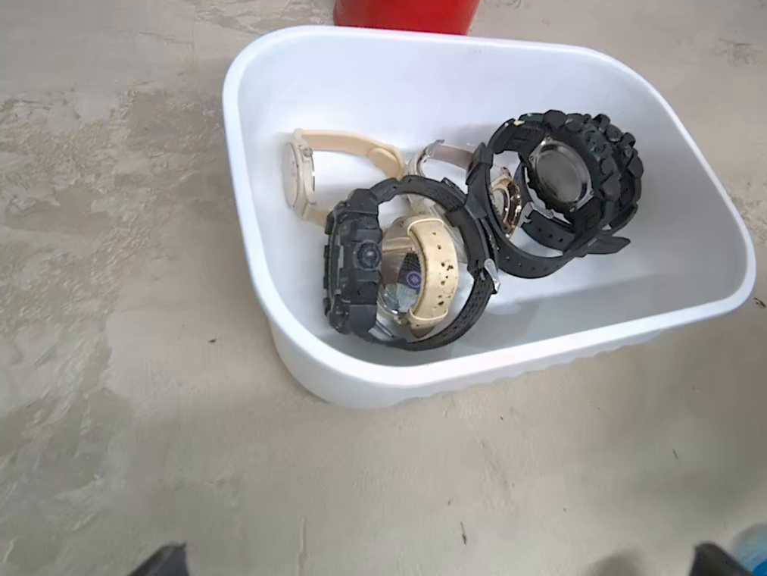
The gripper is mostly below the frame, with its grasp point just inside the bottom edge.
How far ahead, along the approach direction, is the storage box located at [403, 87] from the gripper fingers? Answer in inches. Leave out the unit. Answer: 8.5
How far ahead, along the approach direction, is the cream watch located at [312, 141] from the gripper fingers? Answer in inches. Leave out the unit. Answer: 7.7
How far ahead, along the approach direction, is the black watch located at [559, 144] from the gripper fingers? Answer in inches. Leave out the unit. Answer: 8.1
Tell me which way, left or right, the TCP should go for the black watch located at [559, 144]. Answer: right
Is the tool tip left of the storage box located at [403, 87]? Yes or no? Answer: No.
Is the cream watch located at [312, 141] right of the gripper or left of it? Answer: left
